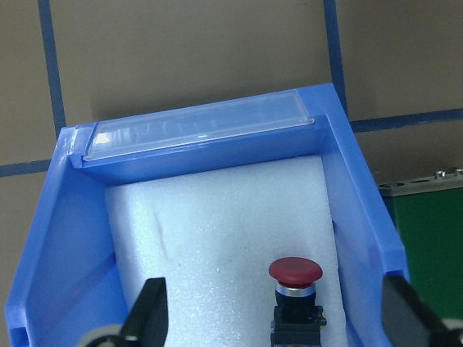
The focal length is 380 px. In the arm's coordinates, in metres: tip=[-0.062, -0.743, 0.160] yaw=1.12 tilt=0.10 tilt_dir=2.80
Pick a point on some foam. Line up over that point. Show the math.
Foam: at (210, 230)
Where the gripper would land: (261, 223)
Offset right in the picture: about -0.041 m
Offset up in the picture: about -0.005 m
Picture right, in the arm's axes = (cos(yaw), sin(yaw)) = (cos(1.12), sin(1.12)) = (0.436, 0.900)
Picture up, in the arm's axes = (-sin(yaw), cos(yaw)) = (-0.900, 0.436)
Move = offset right * picture right + offset up * picture up = -0.041 * (0.436, 0.900) + (-0.005) * (-0.900, 0.436) = (-0.013, -0.039) m
Goal = tip + move = (-0.062, -0.743) + (-0.013, -0.039) = (-0.075, -0.782) m
Length of the move = sqrt((-0.013)^2 + (-0.039)^2) = 0.041 m
Lined up before the move (within 0.02 m)? 0.041 >= 0.02, so no
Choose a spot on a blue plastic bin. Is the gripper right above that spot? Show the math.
Blue plastic bin: at (65, 293)
Where the gripper would land: (261, 223)
Offset right in the picture: about -0.124 m
Offset up in the picture: about -0.029 m
Picture right, in the arm's axes = (cos(yaw), sin(yaw)) = (cos(1.12), sin(1.12)) = (0.436, 0.900)
Picture up, in the arm's axes = (-sin(yaw), cos(yaw)) = (-0.900, 0.436)
Move = offset right * picture right + offset up * picture up = -0.124 * (0.436, 0.900) + (-0.029) * (-0.900, 0.436) = (-0.028, -0.124) m
Goal = tip + move = (-0.062, -0.743) + (-0.028, -0.124) = (-0.090, -0.867) m
Length of the move = sqrt((-0.028)^2 + (-0.124)^2) = 0.127 m
Lined up (within 0.02 m)? 0.127 >= 0.02, so no
